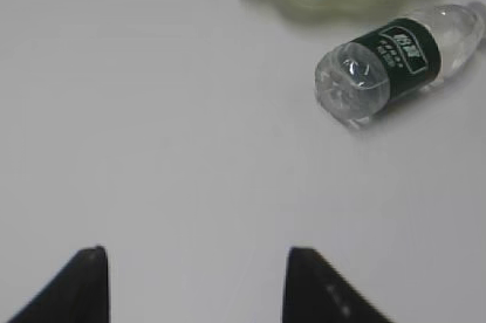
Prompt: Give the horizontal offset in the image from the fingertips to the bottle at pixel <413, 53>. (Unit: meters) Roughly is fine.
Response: 0.17m to the right.

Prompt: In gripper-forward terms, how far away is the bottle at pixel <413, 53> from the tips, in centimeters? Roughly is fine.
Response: 32cm.

